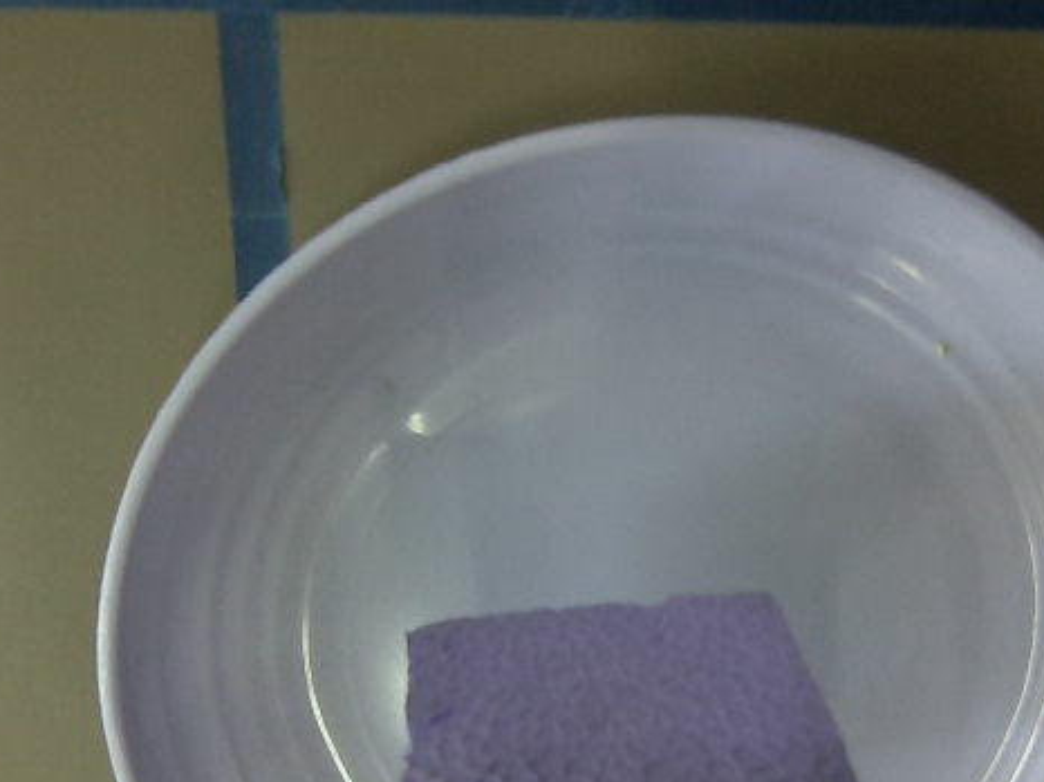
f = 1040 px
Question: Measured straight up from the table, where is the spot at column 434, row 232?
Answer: About 1.9 cm.

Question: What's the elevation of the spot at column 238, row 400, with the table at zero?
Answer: About 2.0 cm.

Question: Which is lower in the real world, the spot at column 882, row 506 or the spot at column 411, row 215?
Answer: The spot at column 882, row 506.

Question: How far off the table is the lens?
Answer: About 19.2 cm.

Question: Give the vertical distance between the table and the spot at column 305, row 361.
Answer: About 1.6 cm.

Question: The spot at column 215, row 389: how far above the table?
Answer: About 2.4 cm.

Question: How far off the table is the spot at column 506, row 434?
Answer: About 0.0 cm.

